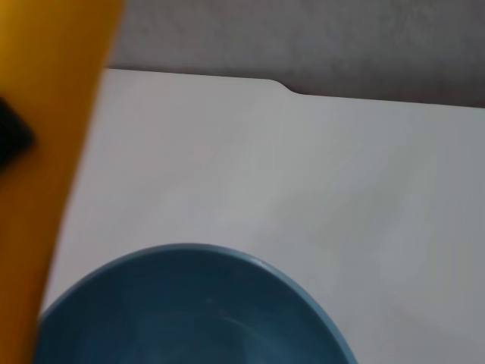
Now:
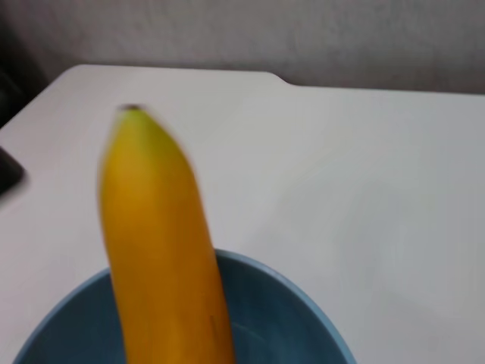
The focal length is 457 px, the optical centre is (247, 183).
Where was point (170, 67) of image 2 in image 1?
[174, 73]
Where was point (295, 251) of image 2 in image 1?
[295, 258]
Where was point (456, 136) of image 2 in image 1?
[458, 147]
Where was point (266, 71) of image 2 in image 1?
[269, 79]
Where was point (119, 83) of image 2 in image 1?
[123, 86]
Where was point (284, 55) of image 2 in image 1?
[288, 63]
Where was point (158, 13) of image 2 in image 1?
[164, 18]
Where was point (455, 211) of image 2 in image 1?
[455, 222]
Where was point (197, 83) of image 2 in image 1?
[201, 88]
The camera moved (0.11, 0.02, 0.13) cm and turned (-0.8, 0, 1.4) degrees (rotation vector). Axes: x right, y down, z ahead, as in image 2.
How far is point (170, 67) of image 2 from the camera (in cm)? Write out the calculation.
In image 1: (174, 73)
Lens distortion: small
With the camera's turn undone = (174, 73) rotated by (0.8, 0, -1.4) degrees = (171, 68)
Shift in x = 171 - 170 = 1 px, too small to triangulate
Estimated depth ≈ 67.5 cm
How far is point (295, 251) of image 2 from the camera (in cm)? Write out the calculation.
In image 1: (295, 258)
Lens distortion: small
With the camera's turn undone = (295, 258) rotated by (0.8, 0, -1.4) degrees = (297, 250)
Shift in x = 297 - 295 = 2 px, too small to triangulate
Estimated depth ≈ 38.7 cm
